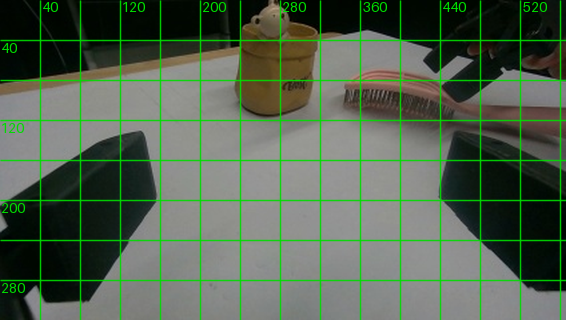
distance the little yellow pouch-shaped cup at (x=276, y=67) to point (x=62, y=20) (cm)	150.1
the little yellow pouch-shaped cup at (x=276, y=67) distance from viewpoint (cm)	27.1
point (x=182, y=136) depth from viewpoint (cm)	26.1
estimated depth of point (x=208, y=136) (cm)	26.4
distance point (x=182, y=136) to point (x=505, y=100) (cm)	40.7
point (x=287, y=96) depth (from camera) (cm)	29.3
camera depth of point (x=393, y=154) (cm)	26.1
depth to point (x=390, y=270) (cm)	16.4
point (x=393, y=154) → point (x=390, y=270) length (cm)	12.5
